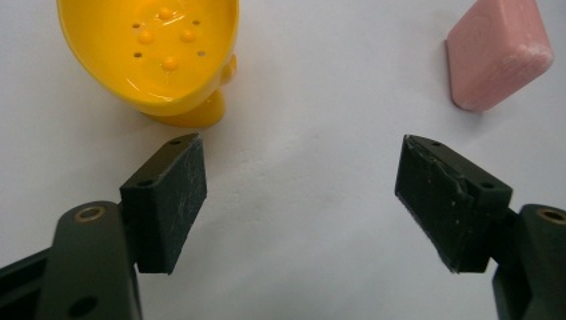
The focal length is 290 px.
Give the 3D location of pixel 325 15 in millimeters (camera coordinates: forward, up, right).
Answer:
(225, 113, 33)

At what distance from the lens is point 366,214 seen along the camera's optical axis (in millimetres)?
159

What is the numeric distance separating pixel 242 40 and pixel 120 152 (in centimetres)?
10.7

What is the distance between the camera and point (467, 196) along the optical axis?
7.3 cm

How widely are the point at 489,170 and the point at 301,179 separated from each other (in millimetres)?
130

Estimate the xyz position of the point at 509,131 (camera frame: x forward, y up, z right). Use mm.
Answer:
(210, 21, 165)

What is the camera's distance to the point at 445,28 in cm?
24.9

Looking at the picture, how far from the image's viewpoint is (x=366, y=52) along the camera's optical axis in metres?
0.215

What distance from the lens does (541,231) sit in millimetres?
63

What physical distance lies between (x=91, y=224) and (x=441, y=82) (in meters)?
0.235

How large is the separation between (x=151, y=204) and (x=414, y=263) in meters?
0.137

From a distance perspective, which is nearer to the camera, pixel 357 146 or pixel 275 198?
pixel 275 198

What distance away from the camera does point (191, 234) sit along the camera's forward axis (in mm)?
136

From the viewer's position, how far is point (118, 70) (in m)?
0.136

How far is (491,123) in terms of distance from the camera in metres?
0.210

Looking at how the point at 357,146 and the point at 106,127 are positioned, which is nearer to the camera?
the point at 106,127

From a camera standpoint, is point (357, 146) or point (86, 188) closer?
point (86, 188)

